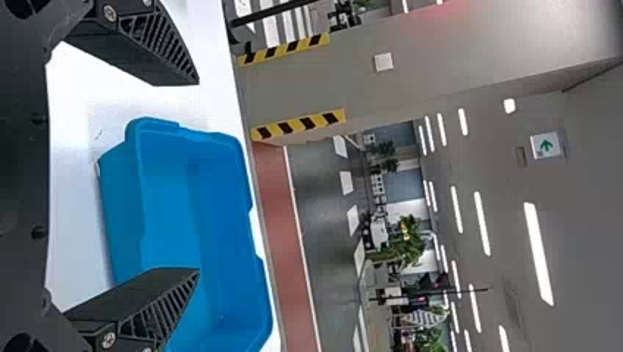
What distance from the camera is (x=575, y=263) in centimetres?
321.8

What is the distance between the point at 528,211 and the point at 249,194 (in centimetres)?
443.5

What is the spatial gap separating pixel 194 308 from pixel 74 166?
25.9cm

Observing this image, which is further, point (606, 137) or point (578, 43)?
point (606, 137)

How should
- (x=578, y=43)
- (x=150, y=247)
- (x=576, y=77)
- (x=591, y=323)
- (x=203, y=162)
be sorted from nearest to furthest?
(x=150, y=247) < (x=203, y=162) < (x=578, y=43) < (x=576, y=77) < (x=591, y=323)

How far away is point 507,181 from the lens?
181.11 inches

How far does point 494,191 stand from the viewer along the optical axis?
5.290 meters

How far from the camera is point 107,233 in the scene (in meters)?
0.333

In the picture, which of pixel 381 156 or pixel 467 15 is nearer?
pixel 467 15

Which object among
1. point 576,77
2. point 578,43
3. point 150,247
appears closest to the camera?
point 150,247

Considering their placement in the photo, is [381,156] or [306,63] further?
[381,156]

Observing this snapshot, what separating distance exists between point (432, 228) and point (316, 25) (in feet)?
23.314

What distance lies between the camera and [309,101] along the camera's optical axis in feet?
8.307

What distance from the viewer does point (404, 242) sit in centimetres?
931.2

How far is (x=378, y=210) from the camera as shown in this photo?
420.57 inches

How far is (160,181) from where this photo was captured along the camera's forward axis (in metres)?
0.453

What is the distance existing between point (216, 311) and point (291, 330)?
255.6 cm

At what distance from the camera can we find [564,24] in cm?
212.3

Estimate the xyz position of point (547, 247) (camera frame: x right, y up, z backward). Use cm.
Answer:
(273.8, -86.4, -375.0)

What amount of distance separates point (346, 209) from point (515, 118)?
4021 millimetres

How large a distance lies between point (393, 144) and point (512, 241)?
5955 millimetres

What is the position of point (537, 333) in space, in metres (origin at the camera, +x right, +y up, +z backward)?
(3.212, -2.325, -4.604)

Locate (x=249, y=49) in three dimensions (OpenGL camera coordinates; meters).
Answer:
(-0.638, 1.192, -3.013)
